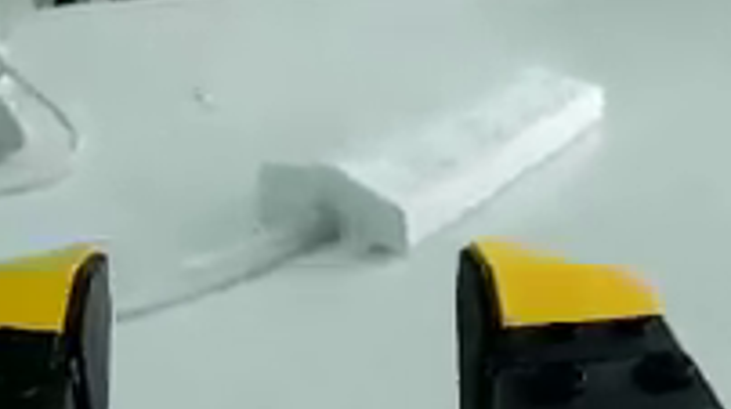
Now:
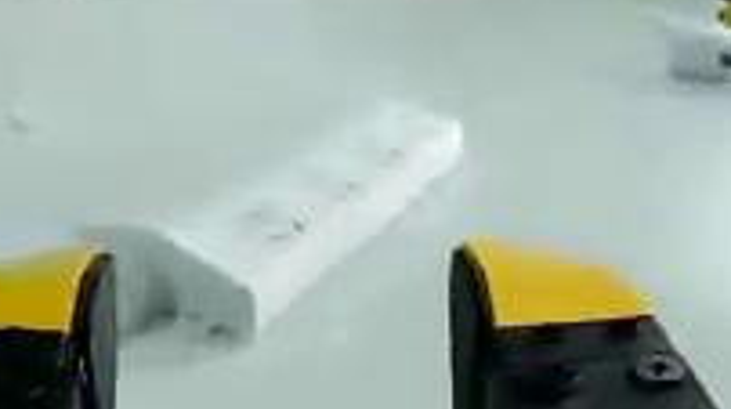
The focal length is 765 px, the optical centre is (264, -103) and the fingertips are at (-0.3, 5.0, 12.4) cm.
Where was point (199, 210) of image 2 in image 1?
[370, 150]
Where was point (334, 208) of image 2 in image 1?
[486, 151]
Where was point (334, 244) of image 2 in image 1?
[483, 182]
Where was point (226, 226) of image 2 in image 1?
[392, 162]
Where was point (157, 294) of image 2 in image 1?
[326, 223]
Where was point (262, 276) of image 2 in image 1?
[418, 203]
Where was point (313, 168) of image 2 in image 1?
[469, 120]
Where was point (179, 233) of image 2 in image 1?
[352, 166]
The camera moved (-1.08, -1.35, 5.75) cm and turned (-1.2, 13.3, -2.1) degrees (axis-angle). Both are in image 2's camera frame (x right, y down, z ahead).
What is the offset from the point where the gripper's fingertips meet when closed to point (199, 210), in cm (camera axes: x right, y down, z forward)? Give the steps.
In image 1: (370, 150)
Lens distortion: too large to triangulate
Depth by eye ≈ 27.8 cm
Right of the camera ≈ -2.5 cm
Down from the camera ≈ 12.1 cm
Offset = (right, down, depth) − fingertips = (-2.5, 12.1, 27.8) − (-0.3, 5.0, 12.4) = (-2.2, 7.1, 15.4) cm
Is that point where the fingertips would close? no
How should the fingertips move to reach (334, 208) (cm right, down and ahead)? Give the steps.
In image 1: (486, 151)
Lens distortion: noticeable, but triangulation still works here
Without the rotation = (486, 151) rotated by (1.2, -13.3, 2.1) degrees = (293, 129)
Shift in y = 129 − 208 = -79 px
Pixels from centre = 129 − (-103) = 232 px
Depth = (focal length × move down − pixels from centre × move ahead) ÷ shift = (765 × (-1.35) − 232 × 5.75) ÷ (-79) = (-1032.75 − 1334) ÷ (-79) = -2366.75 ÷ (-79) = 30.0 cm
Right of the camera ≈ 2.9 cm
Down from the camera ≈ 12.9 cm
Offset = (right, down, depth) − fingertips = (2.9, 12.9, 30.0) − (-0.3, 5.0, 12.4) = (3.2, 7.9, 17.6) cm
Is that point where the fingertips would close? no
